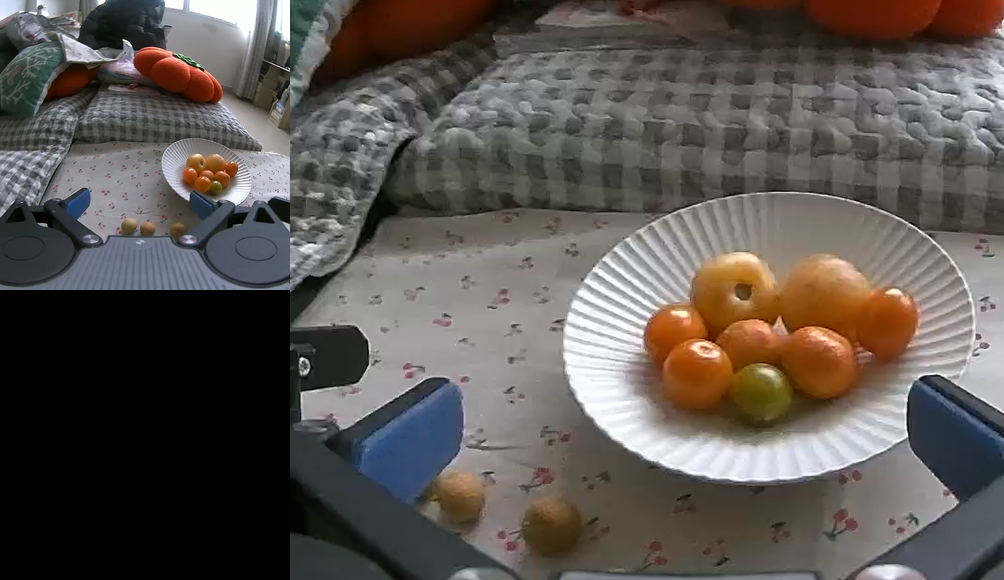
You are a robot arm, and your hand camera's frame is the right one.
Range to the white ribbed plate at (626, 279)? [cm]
40.6 cm.
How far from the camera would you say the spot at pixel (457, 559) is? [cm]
6.5 cm.
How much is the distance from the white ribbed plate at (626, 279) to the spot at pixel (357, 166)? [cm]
27.3 cm.
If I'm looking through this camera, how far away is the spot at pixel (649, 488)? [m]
0.337 m.
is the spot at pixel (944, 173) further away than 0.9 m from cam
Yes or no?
No.
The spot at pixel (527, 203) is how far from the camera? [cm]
53.6 cm.
